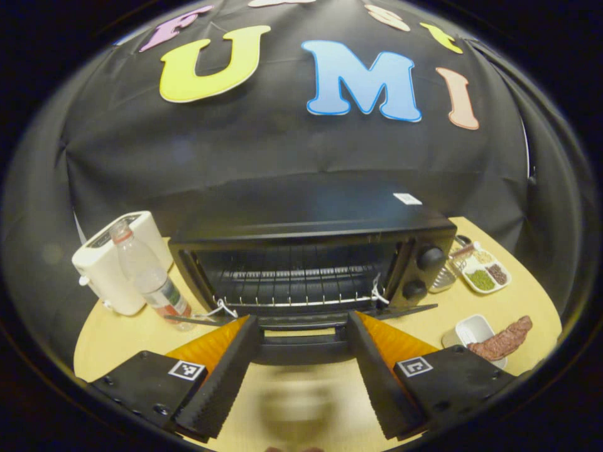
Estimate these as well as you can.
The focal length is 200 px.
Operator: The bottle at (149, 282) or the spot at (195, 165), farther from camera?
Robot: spot at (195, 165)
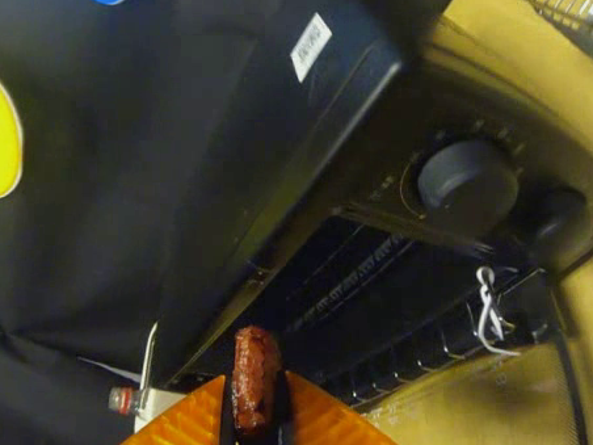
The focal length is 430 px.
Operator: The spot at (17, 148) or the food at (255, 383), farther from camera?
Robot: spot at (17, 148)
